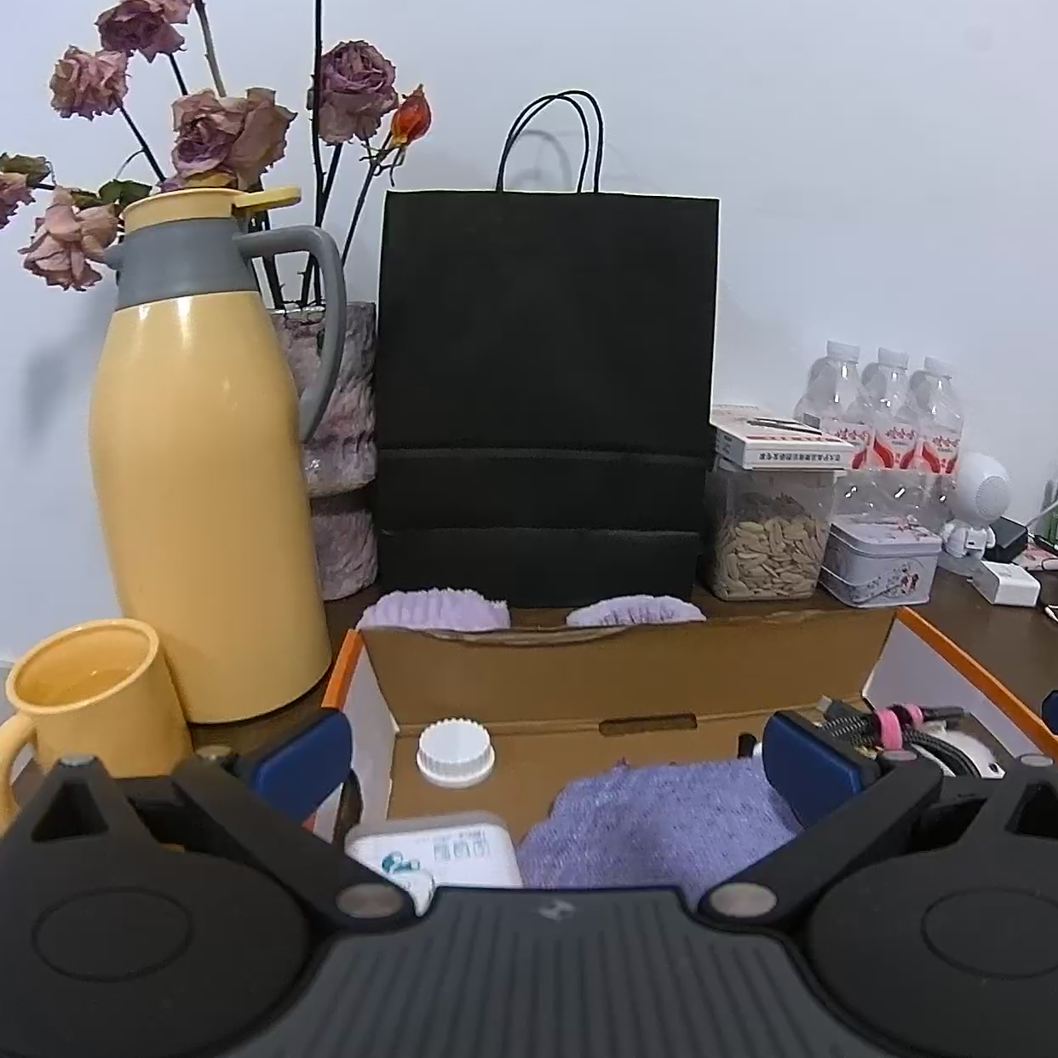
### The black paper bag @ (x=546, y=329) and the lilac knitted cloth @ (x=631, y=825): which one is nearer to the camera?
The lilac knitted cloth

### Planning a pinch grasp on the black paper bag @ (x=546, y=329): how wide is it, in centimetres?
24.9 cm

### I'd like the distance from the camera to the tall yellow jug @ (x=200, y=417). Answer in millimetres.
286 mm

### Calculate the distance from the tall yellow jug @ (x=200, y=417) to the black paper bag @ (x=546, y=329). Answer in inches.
10.0 in

